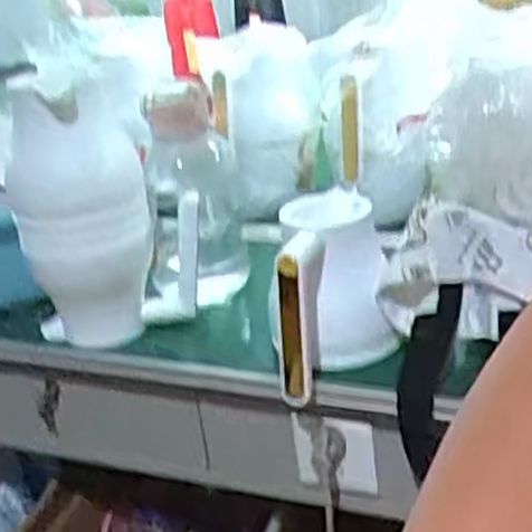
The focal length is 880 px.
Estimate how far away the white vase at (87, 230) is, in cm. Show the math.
Opposite edges: (65, 92), (108, 348)
Actual size ≈ 28.4 cm
Size in the image = √((108 - 65)² + (348 - 92)²) = 260 px
Distance = focal length · actual size / size in the image = 880 · 28.4 / 260 = 96.1 cm
